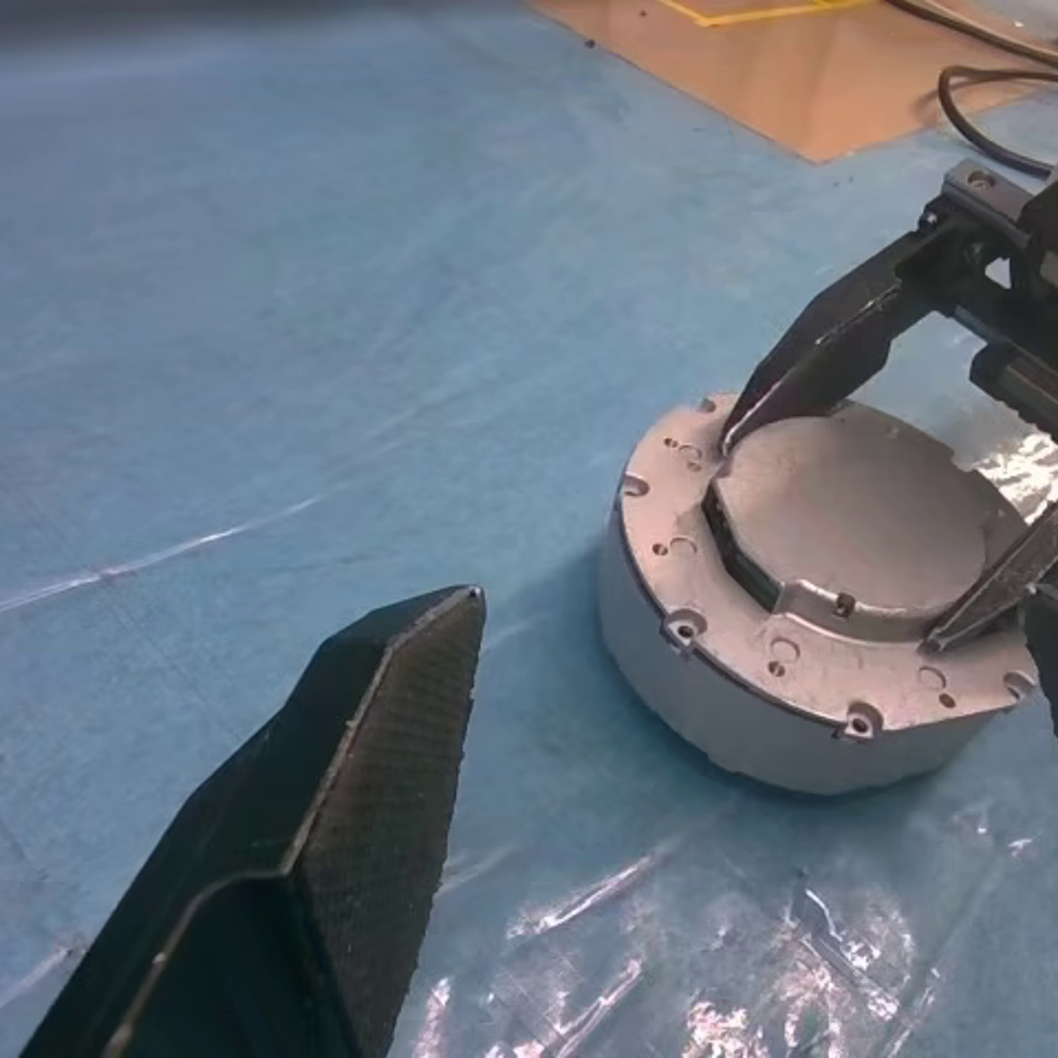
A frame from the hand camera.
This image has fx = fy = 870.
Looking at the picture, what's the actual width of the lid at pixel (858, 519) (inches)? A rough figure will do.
2

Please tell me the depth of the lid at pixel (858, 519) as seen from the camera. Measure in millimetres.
178

